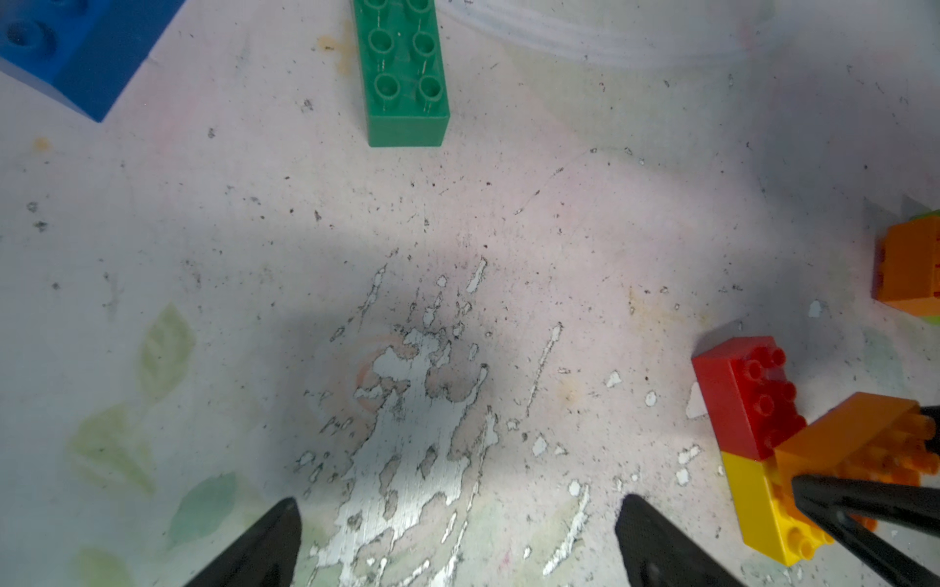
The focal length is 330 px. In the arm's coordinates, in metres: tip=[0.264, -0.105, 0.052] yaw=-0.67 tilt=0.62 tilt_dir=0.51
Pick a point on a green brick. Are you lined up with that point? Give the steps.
Green brick: at (404, 72)
Where the gripper would land if lowered straight down: (431, 453)
Offset right in the picture: about -0.016 m
Offset up in the picture: about 0.139 m
Picture right, in the arm's axes = (cos(yaw), sin(yaw)) = (cos(-0.67), sin(-0.67)) = (0.784, -0.621)
Picture up, in the arm's axes = (-sin(yaw), cos(yaw)) = (0.621, 0.784)
Move = offset right * picture right + offset up * picture up = -0.016 * (0.784, -0.621) + 0.139 * (0.621, 0.784) = (0.074, 0.119) m
Goal = tip + move = (0.264, -0.105) + (0.074, 0.119) = (0.338, 0.014) m
Length of the move = sqrt(0.074^2 + 0.119^2) = 0.140 m
Lined up (within 0.02 m)? 0.140 >= 0.02, so no
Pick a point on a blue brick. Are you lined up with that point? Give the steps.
Blue brick: at (65, 45)
Where the gripper would land if lowered straight down: (431, 453)
Offset right in the picture: about -0.118 m
Offset up in the picture: about 0.128 m
Picture right, in the arm's axes = (cos(yaw), sin(yaw)) = (cos(-0.67), sin(-0.67)) = (0.784, -0.621)
Picture up, in the arm's axes = (-sin(yaw), cos(yaw)) = (0.621, 0.784)
Move = offset right * picture right + offset up * picture up = -0.118 * (0.784, -0.621) + 0.128 * (0.621, 0.784) = (-0.013, 0.174) m
Goal = tip + move = (0.264, -0.105) + (-0.013, 0.174) = (0.251, 0.069) m
Length of the move = sqrt((-0.013)^2 + 0.174^2) = 0.174 m
Lined up (within 0.02 m)? 0.174 >= 0.02, so no
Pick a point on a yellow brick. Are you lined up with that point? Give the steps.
Yellow brick: at (763, 513)
Where the gripper would land if lowered straight down: (431, 453)
Offset right in the picture: about 0.155 m
Offset up in the picture: about -0.032 m
Picture right, in the arm's axes = (cos(yaw), sin(yaw)) = (cos(-0.67), sin(-0.67)) = (0.784, -0.621)
Picture up, in the arm's axes = (-sin(yaw), cos(yaw)) = (0.621, 0.784)
Move = offset right * picture right + offset up * picture up = 0.155 * (0.784, -0.621) + (-0.032) * (0.621, 0.784) = (0.102, -0.121) m
Goal = tip + move = (0.264, -0.105) + (0.102, -0.121) = (0.366, -0.226) m
Length of the move = sqrt(0.102^2 + (-0.121)^2) = 0.158 m
Lined up (within 0.02 m)? 0.158 >= 0.02, so no
